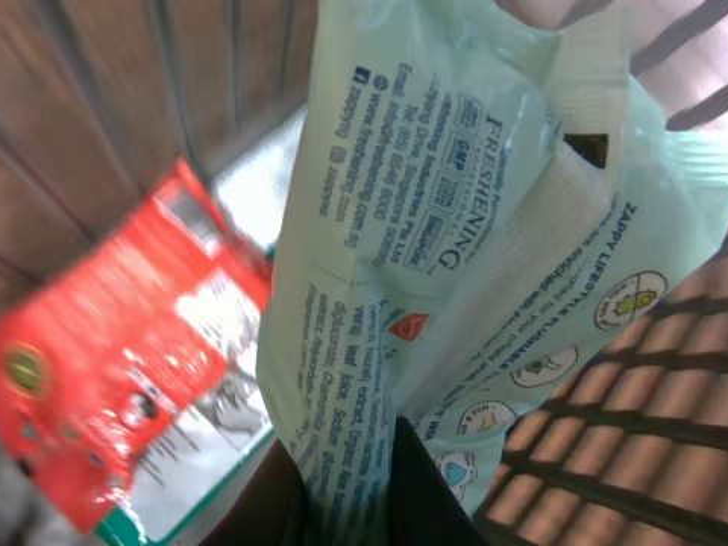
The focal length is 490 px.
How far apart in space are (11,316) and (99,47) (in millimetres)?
156

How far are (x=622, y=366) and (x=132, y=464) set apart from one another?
25.0 centimetres

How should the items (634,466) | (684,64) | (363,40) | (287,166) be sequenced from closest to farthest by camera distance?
(363,40), (634,466), (684,64), (287,166)

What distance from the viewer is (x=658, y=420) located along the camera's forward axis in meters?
0.21

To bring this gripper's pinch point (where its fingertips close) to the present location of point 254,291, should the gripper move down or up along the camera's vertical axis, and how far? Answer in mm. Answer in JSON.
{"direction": "up", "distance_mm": 23}

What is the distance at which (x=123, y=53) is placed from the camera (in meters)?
0.18

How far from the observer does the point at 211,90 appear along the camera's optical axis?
0.811ft

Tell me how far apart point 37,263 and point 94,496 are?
12.1 cm

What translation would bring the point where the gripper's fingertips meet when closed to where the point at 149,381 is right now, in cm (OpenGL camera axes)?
(-10.3, -2.1, -14.9)

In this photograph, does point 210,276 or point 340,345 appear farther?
point 210,276

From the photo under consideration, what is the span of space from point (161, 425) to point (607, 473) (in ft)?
0.68

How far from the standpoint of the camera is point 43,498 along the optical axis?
0.25 metres

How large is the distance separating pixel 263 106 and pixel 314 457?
27.7cm

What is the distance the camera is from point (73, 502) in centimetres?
22.9

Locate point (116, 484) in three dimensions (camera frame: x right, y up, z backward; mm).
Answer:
(-124, -105, -237)

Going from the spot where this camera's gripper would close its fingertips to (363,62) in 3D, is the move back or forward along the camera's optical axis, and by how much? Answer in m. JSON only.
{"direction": "back", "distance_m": 0.031}

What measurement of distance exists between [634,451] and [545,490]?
0.140ft

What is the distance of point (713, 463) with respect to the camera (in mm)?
185

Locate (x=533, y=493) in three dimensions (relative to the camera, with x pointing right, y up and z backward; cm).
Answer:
(7.8, -10.2, -23.2)

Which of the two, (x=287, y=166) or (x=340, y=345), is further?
(x=287, y=166)

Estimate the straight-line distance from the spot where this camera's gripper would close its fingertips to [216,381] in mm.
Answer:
185

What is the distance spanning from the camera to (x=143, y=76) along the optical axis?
0.20m

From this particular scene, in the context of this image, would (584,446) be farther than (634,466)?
Yes

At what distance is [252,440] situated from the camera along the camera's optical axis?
0.930 feet

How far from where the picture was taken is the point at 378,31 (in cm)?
6.5

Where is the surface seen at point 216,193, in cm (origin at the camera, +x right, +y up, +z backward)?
(-9.2, 4.9, -29.9)

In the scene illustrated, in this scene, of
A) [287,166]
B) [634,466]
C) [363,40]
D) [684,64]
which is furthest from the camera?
[287,166]
